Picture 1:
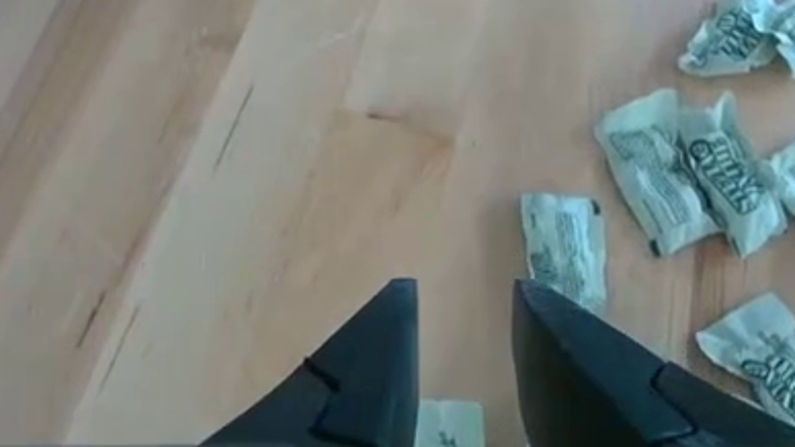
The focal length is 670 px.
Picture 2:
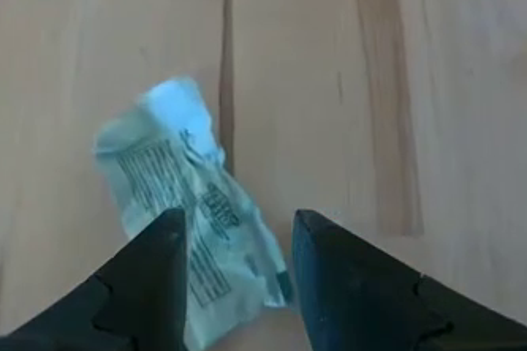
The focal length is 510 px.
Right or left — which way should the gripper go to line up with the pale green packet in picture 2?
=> left
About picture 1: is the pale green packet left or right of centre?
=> right
